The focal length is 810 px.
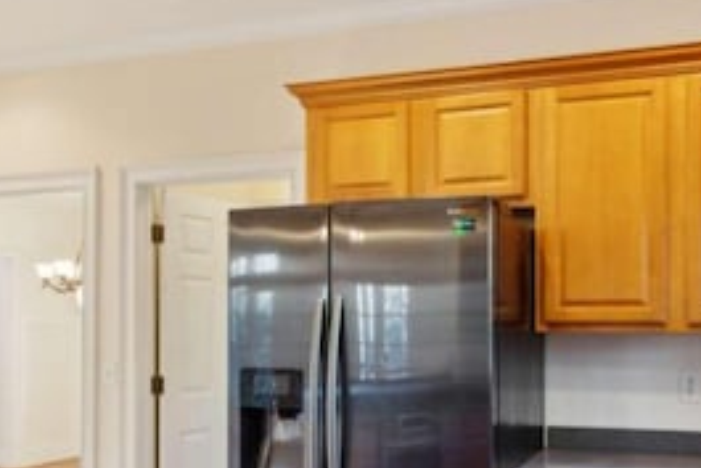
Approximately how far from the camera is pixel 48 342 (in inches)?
326

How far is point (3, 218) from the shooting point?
7.94 metres

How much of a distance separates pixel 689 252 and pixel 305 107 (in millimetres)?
1521

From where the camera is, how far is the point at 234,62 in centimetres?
378

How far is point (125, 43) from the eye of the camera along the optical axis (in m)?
3.99

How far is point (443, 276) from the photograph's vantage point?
2.39 metres

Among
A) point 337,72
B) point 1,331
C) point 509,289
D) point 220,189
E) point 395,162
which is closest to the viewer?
point 509,289

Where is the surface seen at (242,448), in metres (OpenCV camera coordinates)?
(-0.35, 0.71, 2.64)

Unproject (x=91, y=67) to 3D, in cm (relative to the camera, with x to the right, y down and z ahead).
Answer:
(-119, -76, 411)

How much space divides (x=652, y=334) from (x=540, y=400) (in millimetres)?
475

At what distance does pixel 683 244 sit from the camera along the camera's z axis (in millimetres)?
2525

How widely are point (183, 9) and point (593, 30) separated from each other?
5.51ft

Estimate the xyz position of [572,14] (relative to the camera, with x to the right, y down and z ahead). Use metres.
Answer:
(0.86, -0.83, 3.14)

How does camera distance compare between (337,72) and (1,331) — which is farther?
(1,331)

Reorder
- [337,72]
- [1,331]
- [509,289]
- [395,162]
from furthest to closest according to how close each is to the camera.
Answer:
[1,331], [337,72], [395,162], [509,289]

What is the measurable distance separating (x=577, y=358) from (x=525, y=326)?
433 millimetres

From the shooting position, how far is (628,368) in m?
2.86

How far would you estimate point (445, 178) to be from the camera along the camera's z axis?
2.90m

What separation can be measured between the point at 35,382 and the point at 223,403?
456 centimetres

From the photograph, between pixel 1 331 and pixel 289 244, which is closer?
pixel 289 244

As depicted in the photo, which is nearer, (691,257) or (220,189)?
(691,257)

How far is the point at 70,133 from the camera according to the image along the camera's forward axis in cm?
412

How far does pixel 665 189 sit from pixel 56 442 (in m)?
7.22
